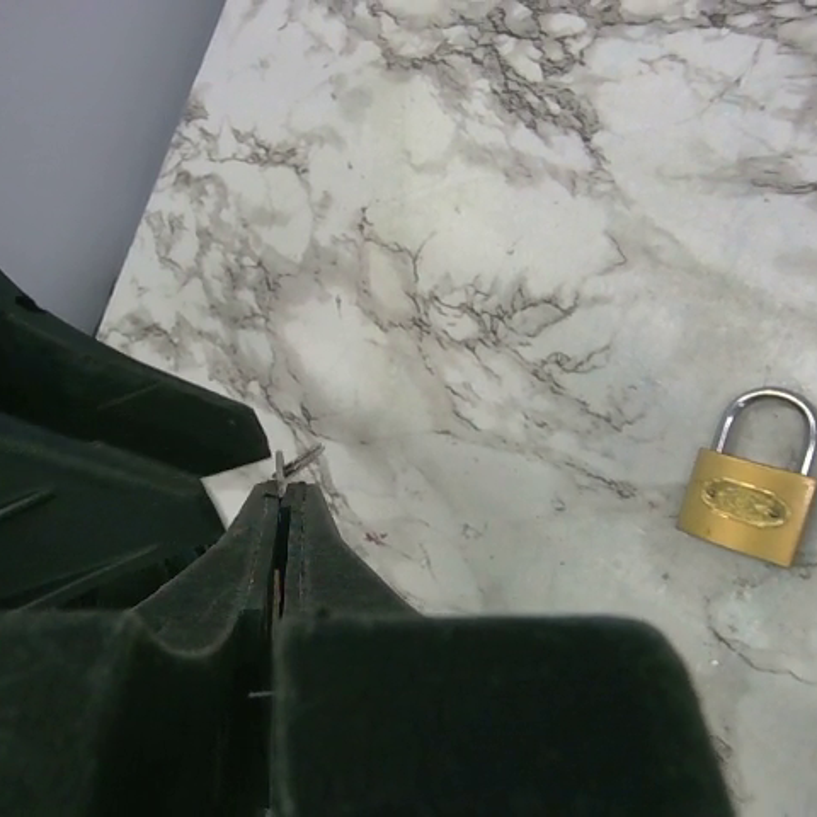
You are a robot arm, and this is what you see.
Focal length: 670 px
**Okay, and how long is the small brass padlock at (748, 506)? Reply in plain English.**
Estimated 2.2 in.

